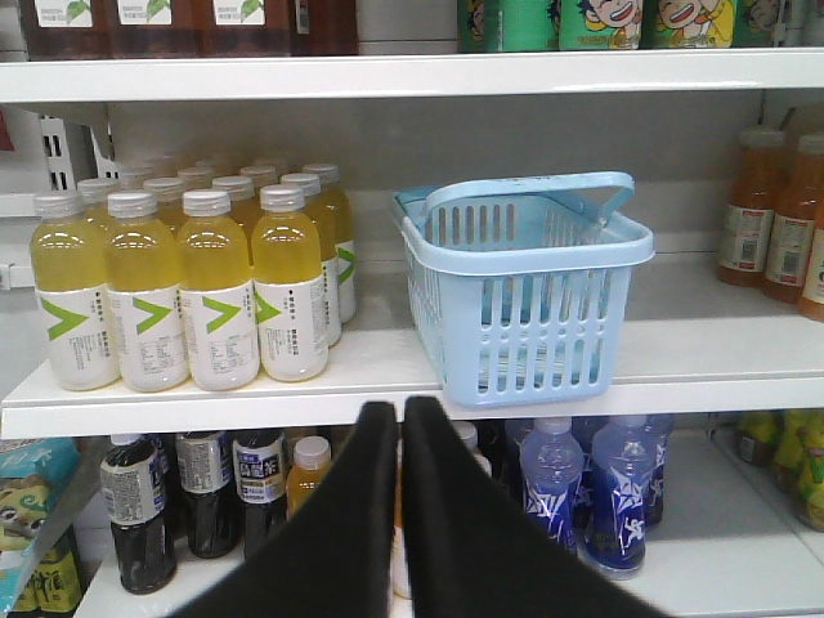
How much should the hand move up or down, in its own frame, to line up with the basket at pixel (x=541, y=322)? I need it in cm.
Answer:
down: 15.4
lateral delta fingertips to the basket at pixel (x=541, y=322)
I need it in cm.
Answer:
right: 12.9
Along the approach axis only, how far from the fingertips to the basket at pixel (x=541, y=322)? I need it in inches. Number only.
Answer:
15.0
